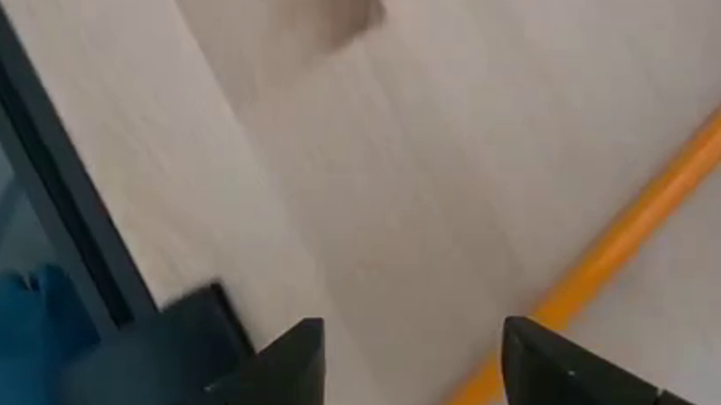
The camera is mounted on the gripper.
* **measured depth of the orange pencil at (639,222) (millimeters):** 139
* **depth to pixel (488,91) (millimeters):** 148
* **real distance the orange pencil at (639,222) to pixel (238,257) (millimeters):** 102
